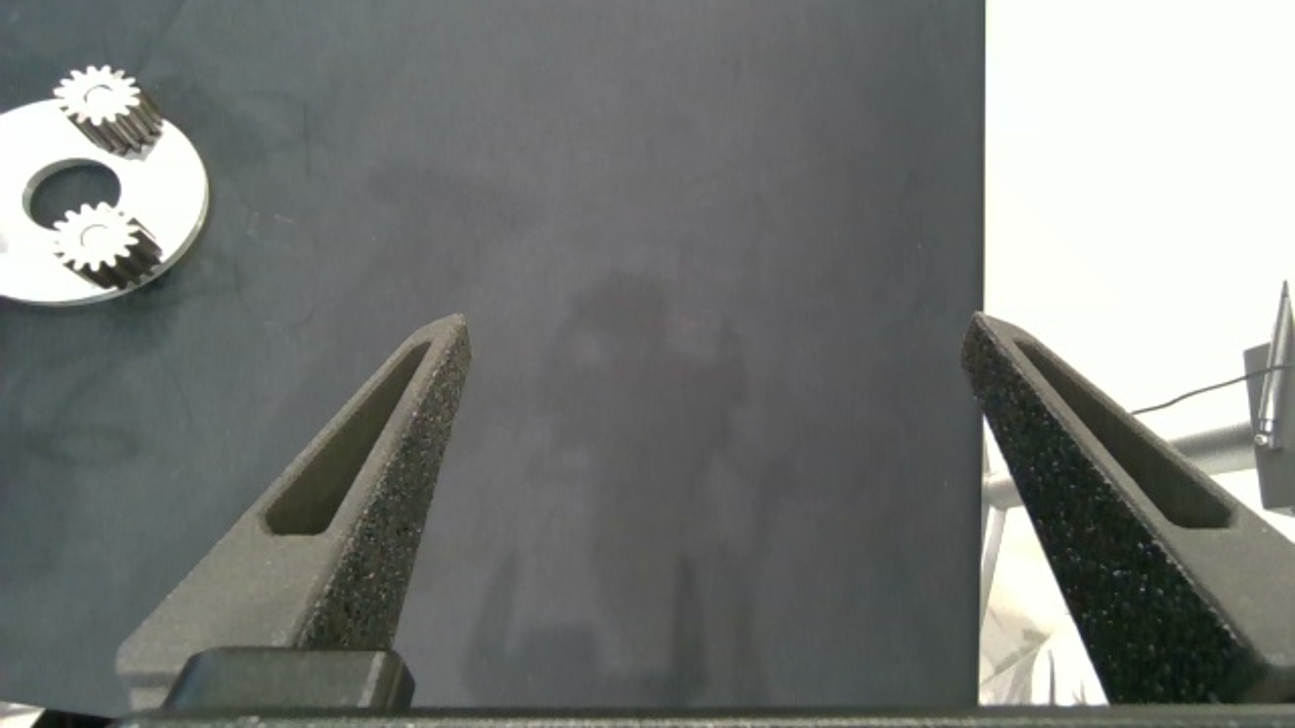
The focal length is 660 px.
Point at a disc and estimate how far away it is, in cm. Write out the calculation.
Location: (181, 203)
Edges: (105, 65), (105, 298)
Apparent size = 298 - 65 = 233 px
Real size ≈ 13.3 cm
Distance from the camera = focal length × real size / apparent size = 660 × 13.3 / 233 = 37.7 cm
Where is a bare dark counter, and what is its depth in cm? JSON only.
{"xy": [668, 241], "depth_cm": 46.3}
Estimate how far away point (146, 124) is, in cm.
38.9
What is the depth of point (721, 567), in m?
0.400
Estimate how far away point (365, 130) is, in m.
0.446
